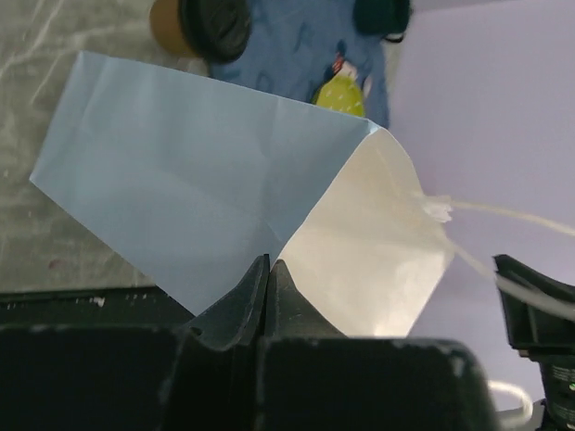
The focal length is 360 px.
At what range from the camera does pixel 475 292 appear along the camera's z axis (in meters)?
0.795

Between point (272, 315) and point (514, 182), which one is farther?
point (514, 182)

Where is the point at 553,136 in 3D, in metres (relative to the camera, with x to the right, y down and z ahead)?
(0.543, -0.161, 0.737)

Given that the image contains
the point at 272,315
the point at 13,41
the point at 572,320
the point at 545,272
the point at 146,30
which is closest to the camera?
the point at 272,315

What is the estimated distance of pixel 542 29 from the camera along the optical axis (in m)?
0.769

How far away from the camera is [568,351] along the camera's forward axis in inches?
14.25

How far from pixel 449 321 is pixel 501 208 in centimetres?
27.6

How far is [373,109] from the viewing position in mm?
862

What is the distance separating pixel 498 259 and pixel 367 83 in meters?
0.529

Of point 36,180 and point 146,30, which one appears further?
point 146,30

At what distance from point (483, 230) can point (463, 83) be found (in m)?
0.349

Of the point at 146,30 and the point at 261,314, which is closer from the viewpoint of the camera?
the point at 261,314

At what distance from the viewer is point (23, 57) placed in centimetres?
33.0

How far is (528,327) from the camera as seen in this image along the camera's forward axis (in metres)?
0.376

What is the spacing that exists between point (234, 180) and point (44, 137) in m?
0.279

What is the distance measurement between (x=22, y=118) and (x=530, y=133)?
0.876 metres

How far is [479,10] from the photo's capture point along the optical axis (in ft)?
2.785

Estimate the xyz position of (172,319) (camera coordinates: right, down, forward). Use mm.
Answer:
(-167, 150, 520)

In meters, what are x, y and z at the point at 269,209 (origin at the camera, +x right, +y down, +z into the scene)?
(-0.008, -0.003, 0.169)

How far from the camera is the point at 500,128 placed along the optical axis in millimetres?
798

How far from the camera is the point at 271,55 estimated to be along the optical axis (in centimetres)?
55.7

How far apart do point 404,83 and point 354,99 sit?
26.7 centimetres

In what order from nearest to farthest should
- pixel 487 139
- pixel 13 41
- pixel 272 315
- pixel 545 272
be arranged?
pixel 272 315
pixel 13 41
pixel 545 272
pixel 487 139
